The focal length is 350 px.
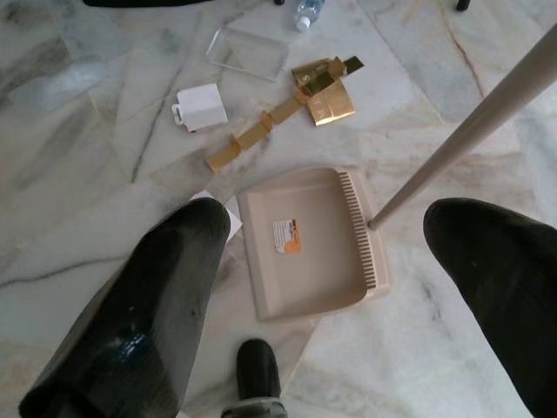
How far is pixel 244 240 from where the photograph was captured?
25.49 inches

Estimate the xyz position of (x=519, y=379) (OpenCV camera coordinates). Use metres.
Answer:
(0.048, 0.035, 0.071)

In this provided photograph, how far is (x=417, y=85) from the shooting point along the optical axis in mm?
745

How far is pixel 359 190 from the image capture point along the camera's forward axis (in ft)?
1.96

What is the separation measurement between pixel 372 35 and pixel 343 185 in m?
0.40

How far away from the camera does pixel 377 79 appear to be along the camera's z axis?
2.441ft

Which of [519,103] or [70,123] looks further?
[70,123]

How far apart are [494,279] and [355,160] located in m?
0.64

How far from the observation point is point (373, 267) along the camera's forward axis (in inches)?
21.93

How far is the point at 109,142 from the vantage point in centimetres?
72.4

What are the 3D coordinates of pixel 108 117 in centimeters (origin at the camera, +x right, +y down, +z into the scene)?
(-36.9, -18.6, 74.0)

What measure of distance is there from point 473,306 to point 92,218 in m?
0.73

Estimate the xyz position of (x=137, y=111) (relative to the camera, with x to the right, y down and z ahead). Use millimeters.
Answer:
(-308, -200, 740)

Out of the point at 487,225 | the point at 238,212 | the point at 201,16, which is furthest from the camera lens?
the point at 201,16

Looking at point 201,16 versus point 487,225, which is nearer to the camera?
point 487,225

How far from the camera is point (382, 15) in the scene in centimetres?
78.6

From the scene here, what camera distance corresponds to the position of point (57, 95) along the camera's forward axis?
0.77 metres

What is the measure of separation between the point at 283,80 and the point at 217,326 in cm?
50.9

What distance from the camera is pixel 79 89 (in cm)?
76.4

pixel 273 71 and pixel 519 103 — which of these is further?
pixel 273 71

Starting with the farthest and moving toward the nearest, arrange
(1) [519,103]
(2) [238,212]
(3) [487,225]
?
(2) [238,212]
(1) [519,103]
(3) [487,225]

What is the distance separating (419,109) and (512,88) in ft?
1.80

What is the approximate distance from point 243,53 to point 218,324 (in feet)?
1.85
